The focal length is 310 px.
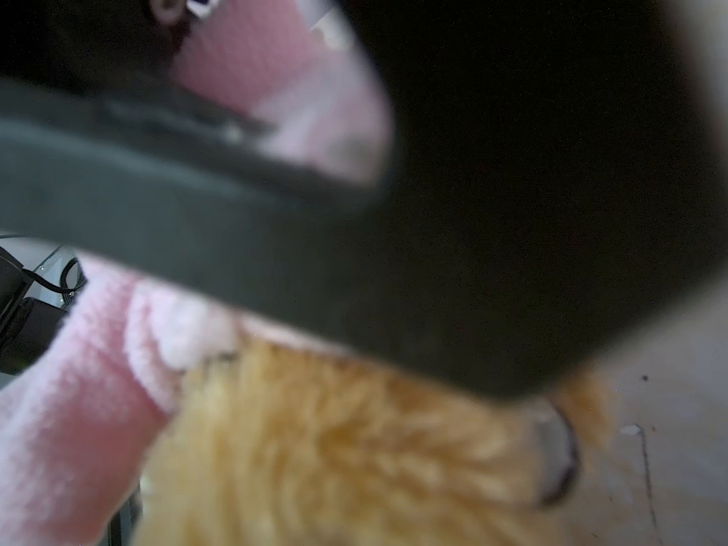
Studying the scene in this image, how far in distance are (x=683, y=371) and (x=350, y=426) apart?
16.4cm

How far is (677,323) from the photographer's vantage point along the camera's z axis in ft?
0.479

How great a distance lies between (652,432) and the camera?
0.134 metres

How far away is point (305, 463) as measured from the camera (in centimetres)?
3.6

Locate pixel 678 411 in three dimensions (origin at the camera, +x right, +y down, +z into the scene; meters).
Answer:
(0.120, 0.049, 0.134)

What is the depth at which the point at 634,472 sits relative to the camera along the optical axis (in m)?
0.130

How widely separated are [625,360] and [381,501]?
157 millimetres

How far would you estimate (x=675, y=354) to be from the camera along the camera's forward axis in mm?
142

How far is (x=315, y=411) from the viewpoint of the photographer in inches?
1.58

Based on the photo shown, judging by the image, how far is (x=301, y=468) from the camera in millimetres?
35

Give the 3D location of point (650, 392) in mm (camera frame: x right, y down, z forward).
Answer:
(115, 45, 139)

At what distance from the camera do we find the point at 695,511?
0.121 m

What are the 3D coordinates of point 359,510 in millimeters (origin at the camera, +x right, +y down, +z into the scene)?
(-1, 24, 35)

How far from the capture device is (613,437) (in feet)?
0.448
